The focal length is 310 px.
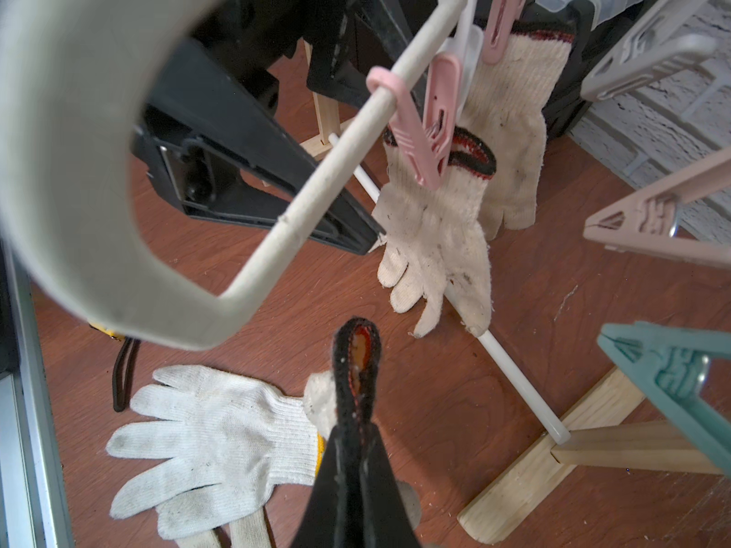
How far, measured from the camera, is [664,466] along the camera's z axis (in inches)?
7.05

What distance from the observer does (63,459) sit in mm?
294

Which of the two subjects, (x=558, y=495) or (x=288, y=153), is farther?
(x=558, y=495)

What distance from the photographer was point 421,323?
319 millimetres

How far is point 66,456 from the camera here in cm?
29.5

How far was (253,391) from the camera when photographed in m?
0.30

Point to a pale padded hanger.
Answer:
(76, 190)

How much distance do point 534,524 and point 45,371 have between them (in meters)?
0.51

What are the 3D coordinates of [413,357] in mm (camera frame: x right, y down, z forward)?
(48, 81, 321)

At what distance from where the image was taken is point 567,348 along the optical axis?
0.32m

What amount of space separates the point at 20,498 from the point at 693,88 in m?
0.76

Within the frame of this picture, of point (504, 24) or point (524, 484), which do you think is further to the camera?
point (524, 484)

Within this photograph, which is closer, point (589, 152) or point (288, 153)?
point (288, 153)

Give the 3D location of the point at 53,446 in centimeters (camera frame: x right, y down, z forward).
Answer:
(-30.9, 16.0, 29.8)

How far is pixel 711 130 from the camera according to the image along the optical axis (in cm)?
33.0

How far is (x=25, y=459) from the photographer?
293 mm

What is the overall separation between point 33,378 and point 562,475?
0.53 m

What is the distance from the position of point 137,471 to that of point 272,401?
13.9 centimetres
